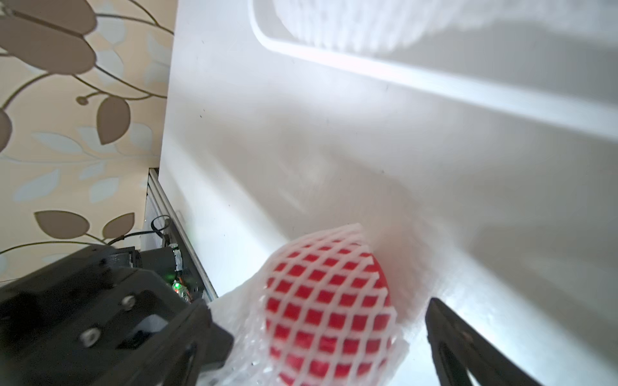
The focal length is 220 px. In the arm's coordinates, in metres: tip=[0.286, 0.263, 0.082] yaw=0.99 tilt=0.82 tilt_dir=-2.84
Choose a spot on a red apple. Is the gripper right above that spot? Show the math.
Red apple: at (328, 300)
Spot straight below the gripper: (346, 292)
Error right in the image ≈ -0.005 m
Error up in the image ≈ -0.002 m
Image right, in the arm's axes = (cos(yaw), sin(yaw)) = (cos(0.99), sin(0.99)) = (0.549, 0.836)
Image up, in the arm's axes = (-sin(yaw), cos(yaw)) = (-0.836, 0.549)
Move = error right × image right + error up × image up = -0.005 × (0.549, 0.836) + (-0.002) × (-0.836, 0.549) = (-0.001, -0.005) m
New position = tip + move = (0.286, 0.263) + (-0.001, -0.005) = (0.285, 0.258) m
Distance to move = √((-0.001)² + (-0.005)²) = 0.005 m
Lined up (within 0.02 m)? 0.005 < 0.02, so yes
